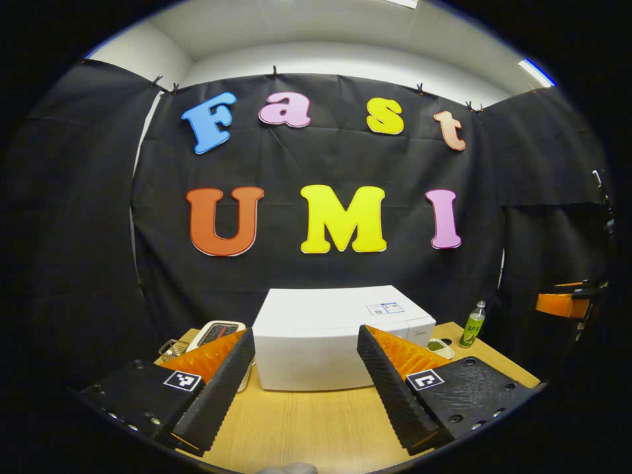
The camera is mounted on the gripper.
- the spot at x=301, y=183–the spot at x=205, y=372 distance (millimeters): 760
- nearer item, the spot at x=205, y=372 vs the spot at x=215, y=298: spot at x=205, y=372
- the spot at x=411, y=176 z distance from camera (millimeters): 812
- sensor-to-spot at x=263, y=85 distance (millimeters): 717
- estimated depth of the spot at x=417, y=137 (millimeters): 804
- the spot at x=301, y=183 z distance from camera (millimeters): 769
